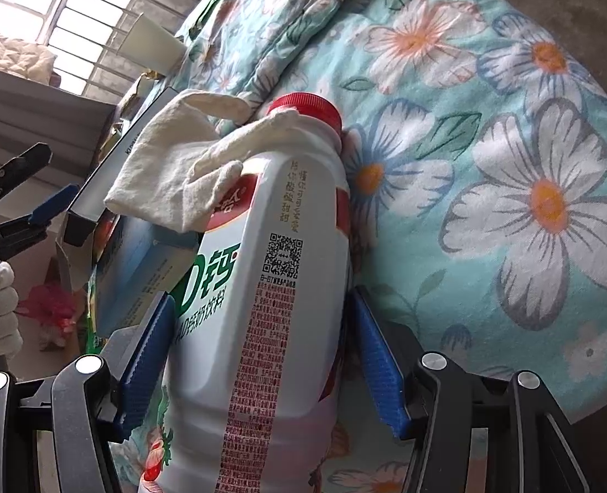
> distance camera the point at column 292, row 325
Measure in millimeters. No need to be exact.
about 96 millimeters
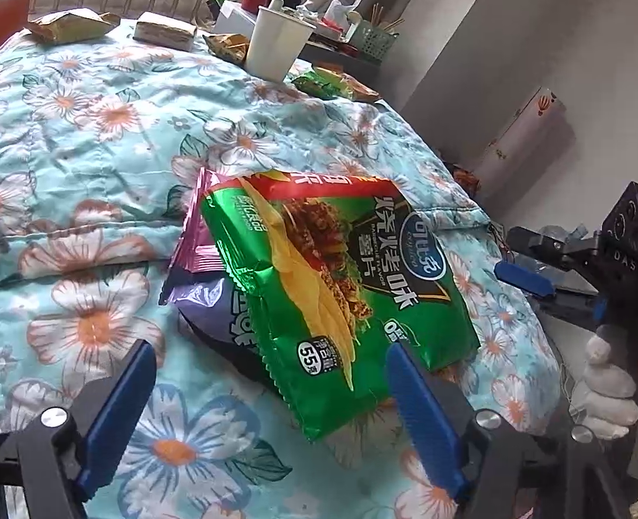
> distance camera the point at column 569, row 196
Measure in millimeters. No need to be exact.
about 1422 millimeters
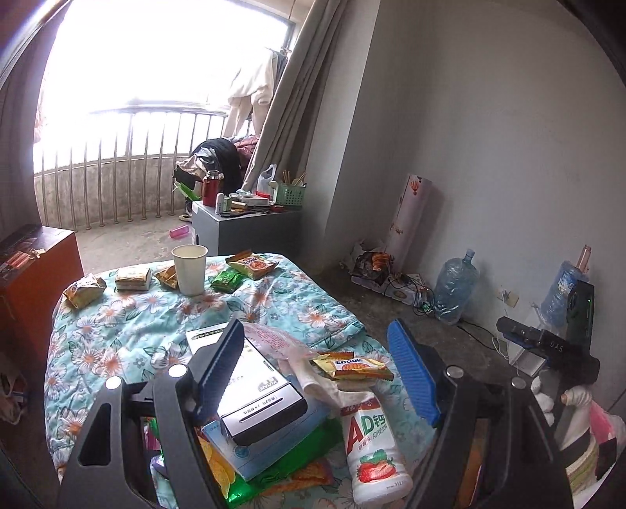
> distance camera the point at column 457, row 289
Measure in millimeters. No need to be exact.
about 1339 millimeters
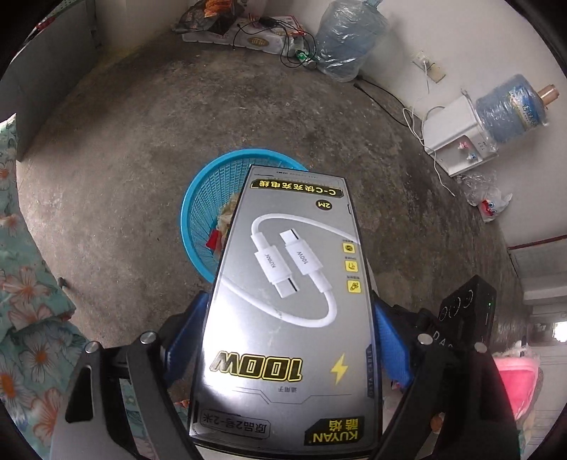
> distance camera the point at column 448, row 342
Measure in millimeters. No need to be exact.
about 105 millimeters
